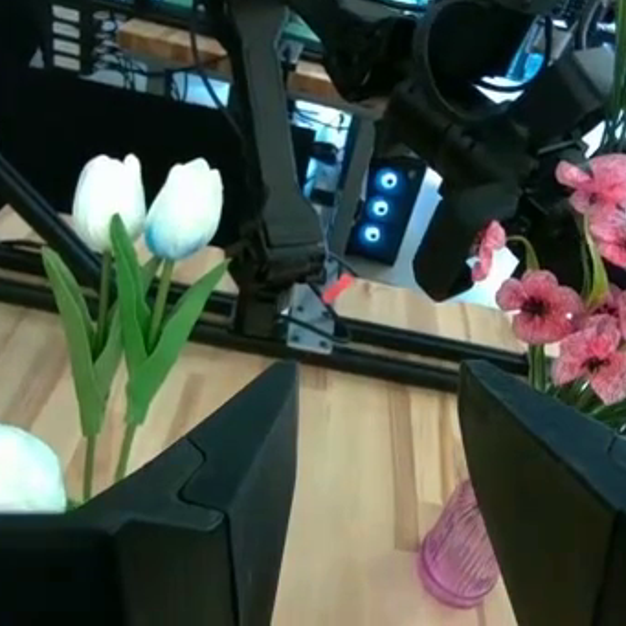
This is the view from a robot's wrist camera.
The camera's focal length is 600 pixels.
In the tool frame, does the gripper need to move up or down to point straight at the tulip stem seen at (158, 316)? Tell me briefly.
It's down.
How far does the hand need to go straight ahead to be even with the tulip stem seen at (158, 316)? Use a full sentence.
Depth-wise, along the approach, the tulip stem seen at (158, 316) lies in front of the fingers by 189 mm.
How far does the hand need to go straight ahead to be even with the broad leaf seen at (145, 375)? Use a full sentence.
Depth-wise, along the approach, the broad leaf seen at (145, 375) lies in front of the fingers by 180 mm.
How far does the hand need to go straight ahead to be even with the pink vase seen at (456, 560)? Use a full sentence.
Depth-wise, along the approach, the pink vase seen at (456, 560) lies in front of the fingers by 256 mm.
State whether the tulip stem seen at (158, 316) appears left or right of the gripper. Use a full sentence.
To reach the tulip stem seen at (158, 316), the hand has to go left.
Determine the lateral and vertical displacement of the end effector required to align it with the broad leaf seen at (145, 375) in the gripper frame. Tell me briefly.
The gripper should go 110 mm left and 96 mm down.
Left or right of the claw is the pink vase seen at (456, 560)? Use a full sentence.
In this image, the pink vase seen at (456, 560) sits on the gripper's right.
